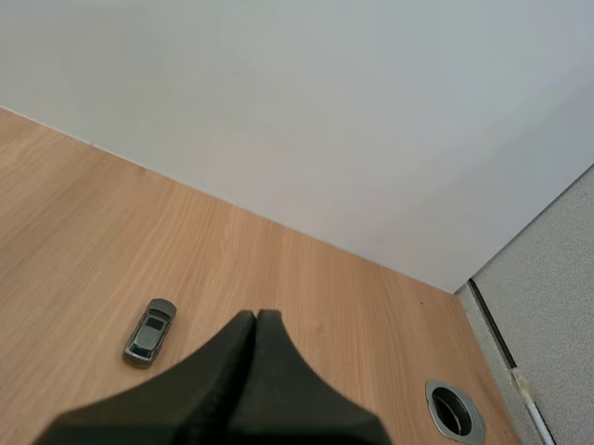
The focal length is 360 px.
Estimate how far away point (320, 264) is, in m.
0.51
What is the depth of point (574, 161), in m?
0.47
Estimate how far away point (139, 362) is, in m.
0.29
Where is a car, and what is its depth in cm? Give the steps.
Location: (145, 342)
Edge pixels: (133, 365), (166, 300)
Size in pixels = √((166 − 133)² + (365 − 300)²) = 73 px
Physical size ≈ 6.4 cm
Distance = focal length × physical size ÷ size in pixels = 360 × 6.4 ÷ 73 = 31.6 cm
